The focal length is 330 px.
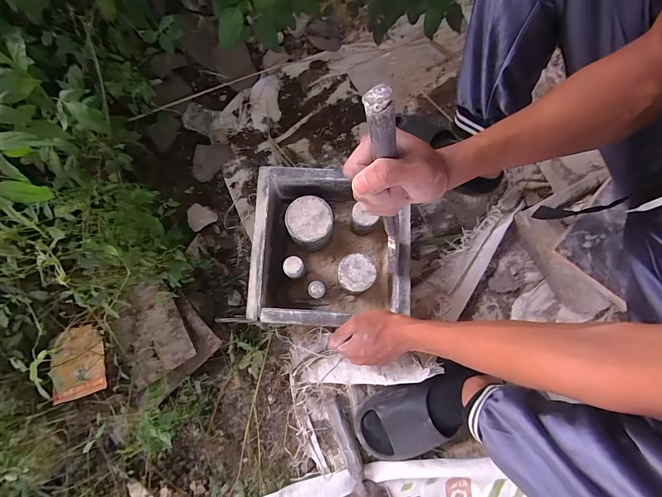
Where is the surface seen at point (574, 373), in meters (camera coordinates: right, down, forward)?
(0.176, 0.090, 0.238)

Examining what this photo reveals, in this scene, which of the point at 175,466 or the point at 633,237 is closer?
the point at 633,237

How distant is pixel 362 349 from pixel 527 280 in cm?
38.1

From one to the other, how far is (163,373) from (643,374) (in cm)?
60.5

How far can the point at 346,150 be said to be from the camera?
687 mm

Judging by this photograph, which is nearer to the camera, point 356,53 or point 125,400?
point 125,400

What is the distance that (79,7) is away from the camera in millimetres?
523

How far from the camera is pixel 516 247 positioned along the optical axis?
0.645 metres

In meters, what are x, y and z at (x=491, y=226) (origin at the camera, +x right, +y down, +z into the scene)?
(0.306, -0.041, 0.627)

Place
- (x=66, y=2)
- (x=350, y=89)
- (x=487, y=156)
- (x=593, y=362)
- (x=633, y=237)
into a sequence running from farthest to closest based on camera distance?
1. (x=350, y=89)
2. (x=66, y=2)
3. (x=633, y=237)
4. (x=487, y=156)
5. (x=593, y=362)

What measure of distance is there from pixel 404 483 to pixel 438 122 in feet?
2.195

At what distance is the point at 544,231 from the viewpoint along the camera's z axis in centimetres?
57.1

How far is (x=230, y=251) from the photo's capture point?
64.2 centimetres

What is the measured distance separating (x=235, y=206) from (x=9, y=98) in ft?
1.176

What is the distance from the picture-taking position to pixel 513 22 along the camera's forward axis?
38.7 cm

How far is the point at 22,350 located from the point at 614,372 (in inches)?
29.32

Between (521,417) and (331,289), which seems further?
(331,289)

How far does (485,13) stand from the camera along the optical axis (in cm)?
40.7

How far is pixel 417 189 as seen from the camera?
0.274 meters

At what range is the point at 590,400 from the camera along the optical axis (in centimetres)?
23.2

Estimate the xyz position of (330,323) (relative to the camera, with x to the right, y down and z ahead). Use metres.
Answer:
(-0.001, 0.110, 0.485)

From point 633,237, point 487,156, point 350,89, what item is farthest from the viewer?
point 350,89

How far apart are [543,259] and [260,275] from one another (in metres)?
0.509
